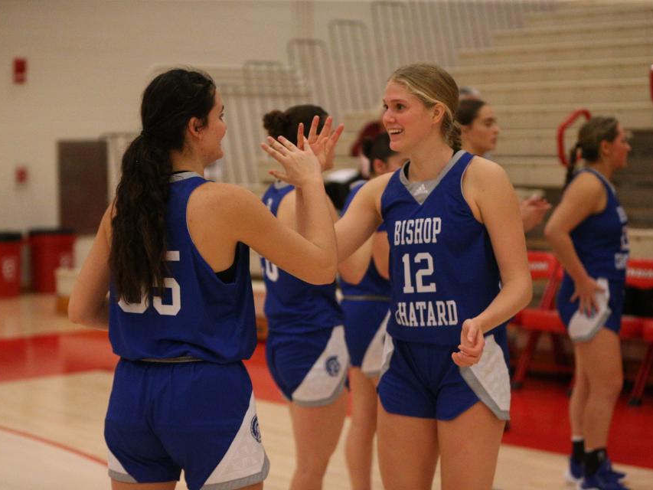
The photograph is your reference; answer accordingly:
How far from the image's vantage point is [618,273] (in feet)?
31.2

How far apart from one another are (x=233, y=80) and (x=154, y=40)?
1459 mm

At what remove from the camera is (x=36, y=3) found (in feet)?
81.1

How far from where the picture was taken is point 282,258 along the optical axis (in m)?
4.82

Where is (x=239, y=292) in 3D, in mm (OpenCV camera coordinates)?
(-211, 115, 4810)

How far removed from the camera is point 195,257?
465 centimetres

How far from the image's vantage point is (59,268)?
79.9 feet

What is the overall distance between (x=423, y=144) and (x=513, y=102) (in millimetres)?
14836

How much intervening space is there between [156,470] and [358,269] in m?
2.77

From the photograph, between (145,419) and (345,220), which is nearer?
(145,419)

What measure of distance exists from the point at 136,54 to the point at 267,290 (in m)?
18.7

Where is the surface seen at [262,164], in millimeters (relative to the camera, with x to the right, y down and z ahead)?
(-731, -919, 22442)

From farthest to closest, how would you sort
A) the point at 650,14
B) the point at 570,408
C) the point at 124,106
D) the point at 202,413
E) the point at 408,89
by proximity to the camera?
1. the point at 124,106
2. the point at 650,14
3. the point at 570,408
4. the point at 408,89
5. the point at 202,413

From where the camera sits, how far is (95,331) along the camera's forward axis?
19.3 metres

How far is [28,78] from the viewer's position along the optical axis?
24726mm

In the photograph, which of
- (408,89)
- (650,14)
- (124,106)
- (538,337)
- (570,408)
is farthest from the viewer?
(124,106)

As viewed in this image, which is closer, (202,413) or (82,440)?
(202,413)

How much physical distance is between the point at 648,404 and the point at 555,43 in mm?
10195

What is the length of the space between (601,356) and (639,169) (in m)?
8.08

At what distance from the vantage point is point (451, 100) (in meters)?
5.72

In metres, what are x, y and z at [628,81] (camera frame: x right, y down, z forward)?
(2.87, -1.55, 18.73)

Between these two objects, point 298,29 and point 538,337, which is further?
point 298,29

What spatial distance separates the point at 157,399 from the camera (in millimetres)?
4659
